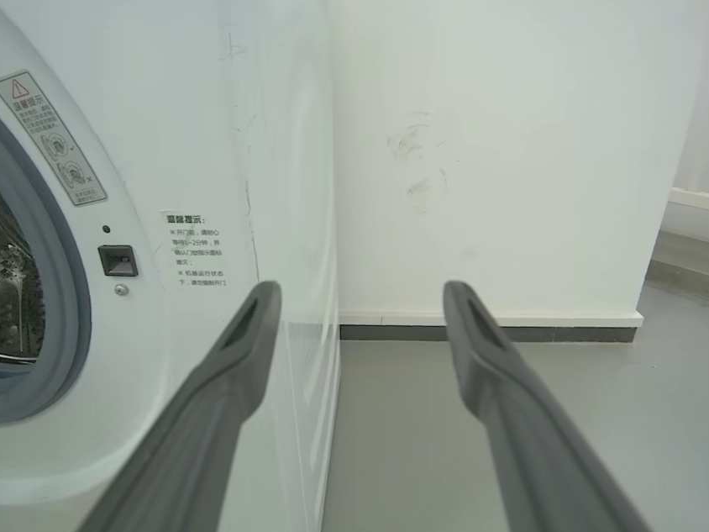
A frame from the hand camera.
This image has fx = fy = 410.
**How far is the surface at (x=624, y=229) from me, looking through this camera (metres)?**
Approximately 0.856 m

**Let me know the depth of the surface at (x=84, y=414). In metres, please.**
Approximately 0.349 m

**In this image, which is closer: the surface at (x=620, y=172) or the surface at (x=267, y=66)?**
The surface at (x=267, y=66)

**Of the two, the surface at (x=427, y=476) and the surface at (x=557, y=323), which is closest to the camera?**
The surface at (x=427, y=476)

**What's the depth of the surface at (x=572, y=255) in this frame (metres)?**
Approximately 0.887 m

